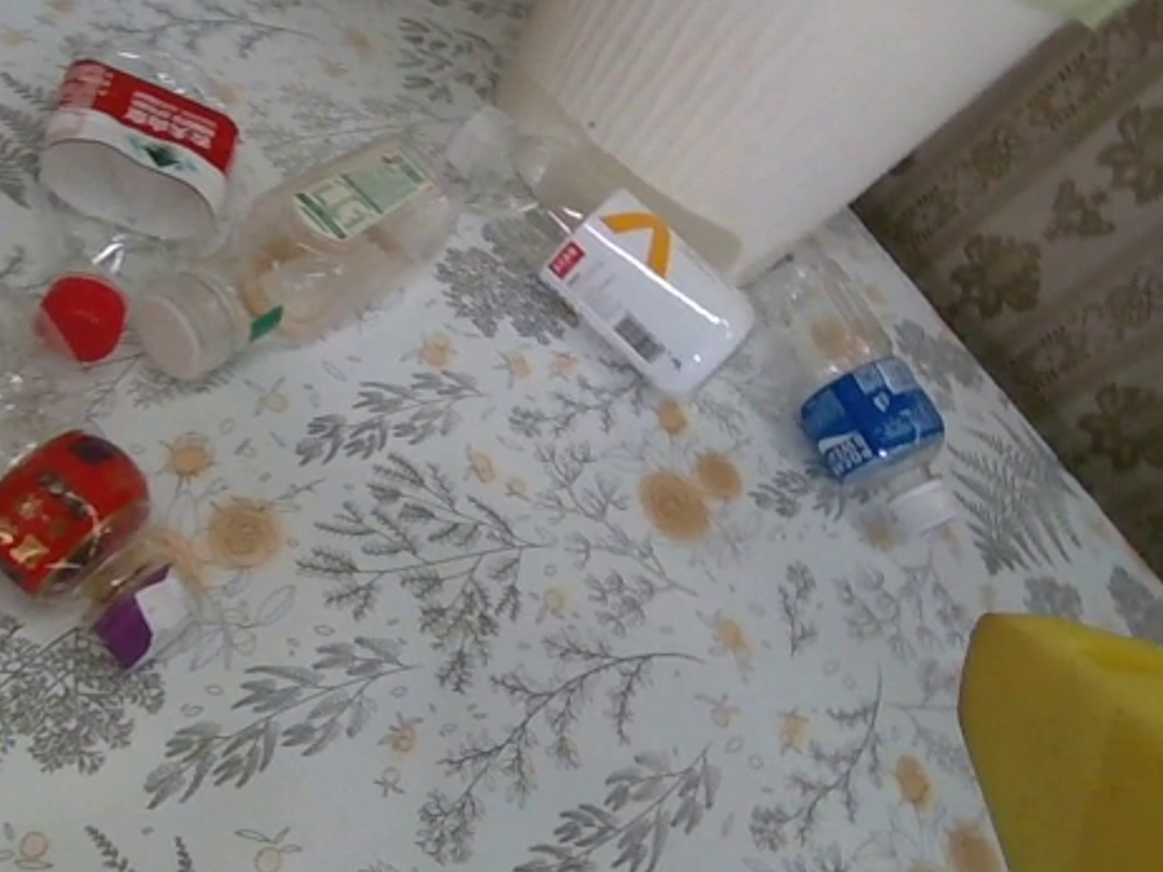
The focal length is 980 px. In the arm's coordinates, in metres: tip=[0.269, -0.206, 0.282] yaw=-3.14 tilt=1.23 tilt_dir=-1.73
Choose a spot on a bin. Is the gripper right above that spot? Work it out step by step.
Bin: pixel (739, 38)
Going straight down, the gripper lands: below the picture
Offset right in the picture ≈ 0.195 m
Offset up in the picture ≈ 0.375 m
Picture right, in the arm's axes = (cos(yaw), sin(yaw)) = (cos(-3.14), sin(-3.14)) = (-1.000, -0.002)
Picture up, in the arm's axes = (-sin(yaw), cos(yaw)) = (0.002, -1.000)
Move = offset right · picture right + offset up · picture up = 0.195 · (-1.000, -0.002) + 0.375 · (0.002, -1.000) = (-0.194, -0.375) m
Goal = tip + move = (0.269, -0.206) + (-0.194, -0.375) = (0.075, -0.581) m
Length of the move = √((-0.194)² + (-0.375)²) = 0.422 m
Lined up (within 0.02 m)? 0.422 ≥ 0.02, so no
